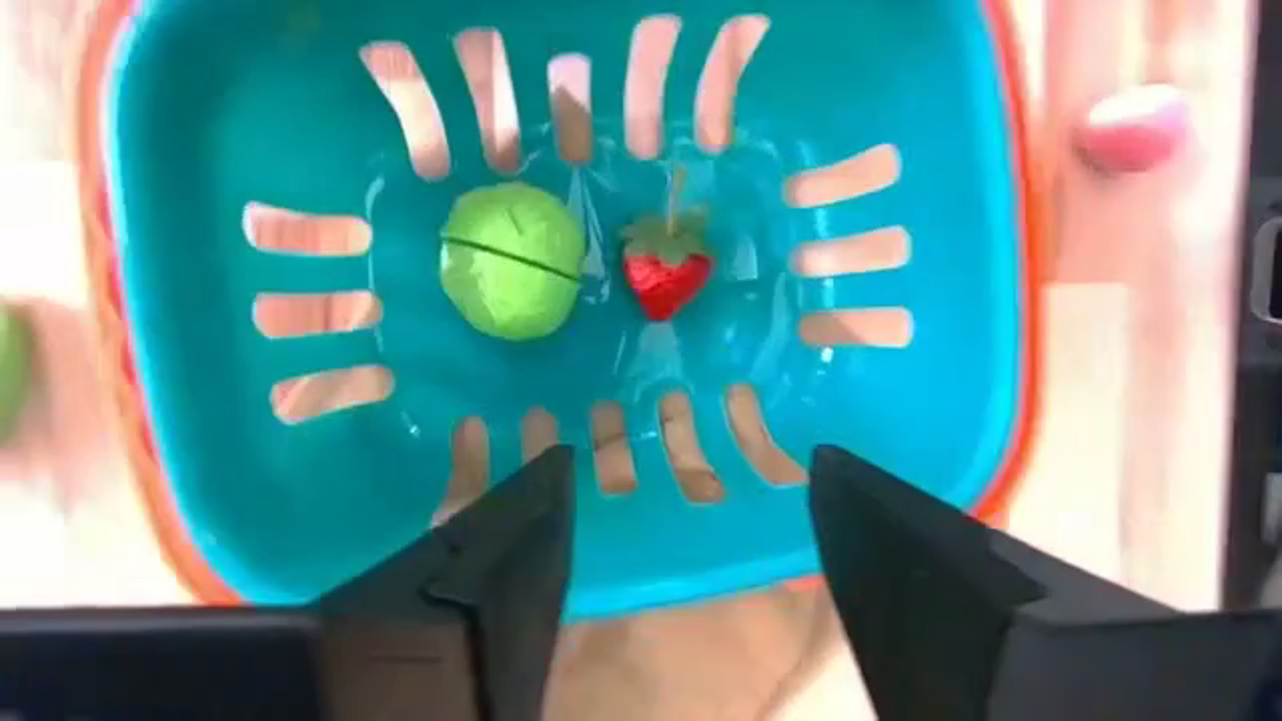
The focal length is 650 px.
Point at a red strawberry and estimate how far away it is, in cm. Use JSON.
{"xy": [666, 253], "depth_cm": 24.3}
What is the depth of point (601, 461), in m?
0.25
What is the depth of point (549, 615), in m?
0.09
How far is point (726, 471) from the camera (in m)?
0.25
